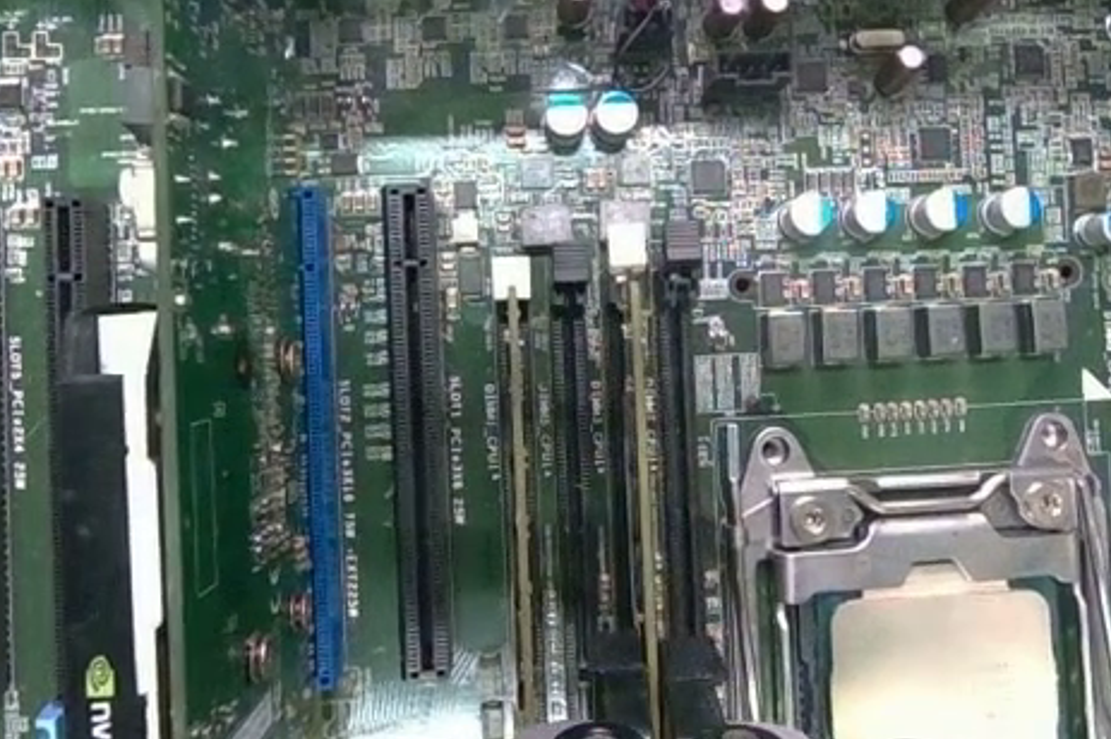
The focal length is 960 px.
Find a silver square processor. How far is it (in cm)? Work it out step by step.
Pixel: (949, 670)
Endpoints: (831, 675), (1057, 675)
Apparent size = 1057 - 831 = 226 px
Actual size: about 4.3 cm
Depth = focal length * actual size / apparent size = 960 * 4.3 / 226 = 18.3 cm
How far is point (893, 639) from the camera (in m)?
0.178
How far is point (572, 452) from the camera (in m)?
0.180
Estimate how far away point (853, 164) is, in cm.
18.9
